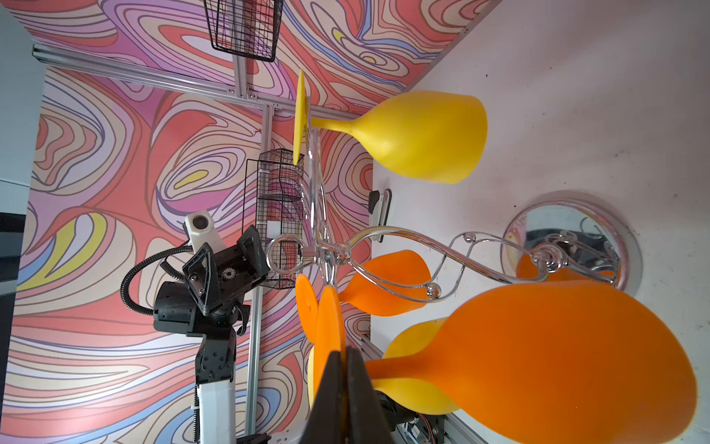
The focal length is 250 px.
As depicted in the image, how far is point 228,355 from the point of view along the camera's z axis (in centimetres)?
41.3

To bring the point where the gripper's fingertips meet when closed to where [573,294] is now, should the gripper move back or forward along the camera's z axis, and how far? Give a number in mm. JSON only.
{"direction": "forward", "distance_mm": 27}

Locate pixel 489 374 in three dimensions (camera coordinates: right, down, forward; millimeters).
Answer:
(68, 65, 113)

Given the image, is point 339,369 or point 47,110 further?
point 47,110

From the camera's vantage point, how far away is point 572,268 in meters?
0.30

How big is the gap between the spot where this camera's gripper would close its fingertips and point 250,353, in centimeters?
77.6

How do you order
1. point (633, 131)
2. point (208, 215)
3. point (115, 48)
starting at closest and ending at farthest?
point (633, 131) → point (208, 215) → point (115, 48)

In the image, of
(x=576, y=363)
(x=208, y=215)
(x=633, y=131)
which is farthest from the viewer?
(x=208, y=215)

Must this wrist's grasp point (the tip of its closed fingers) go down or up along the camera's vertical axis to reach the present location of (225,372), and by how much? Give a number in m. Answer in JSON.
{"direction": "down", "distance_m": 0.183}

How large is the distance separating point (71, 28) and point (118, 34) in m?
0.10

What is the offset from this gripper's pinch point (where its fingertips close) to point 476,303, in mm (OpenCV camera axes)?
(76, -9, 41)

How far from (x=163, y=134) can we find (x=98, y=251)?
347mm

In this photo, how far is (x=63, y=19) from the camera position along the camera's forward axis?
22.30 inches

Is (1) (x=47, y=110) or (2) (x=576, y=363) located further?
(1) (x=47, y=110)

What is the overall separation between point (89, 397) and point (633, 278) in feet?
3.61

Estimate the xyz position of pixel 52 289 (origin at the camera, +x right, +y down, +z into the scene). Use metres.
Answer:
(-0.734, 0.160, 0.632)

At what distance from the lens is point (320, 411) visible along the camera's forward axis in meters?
0.07

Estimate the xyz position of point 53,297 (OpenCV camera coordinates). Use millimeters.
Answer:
(-732, 180, 631)

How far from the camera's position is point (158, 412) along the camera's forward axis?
0.69 m

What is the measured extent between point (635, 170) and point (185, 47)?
885mm

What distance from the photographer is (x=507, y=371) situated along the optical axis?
0.362 ft

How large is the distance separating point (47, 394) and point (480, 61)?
1.22 m

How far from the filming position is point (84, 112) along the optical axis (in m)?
0.68

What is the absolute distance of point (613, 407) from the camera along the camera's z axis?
9.9 cm

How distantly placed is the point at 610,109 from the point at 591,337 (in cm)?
32.5

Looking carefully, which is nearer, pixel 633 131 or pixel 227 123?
pixel 633 131

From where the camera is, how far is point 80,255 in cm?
65.4
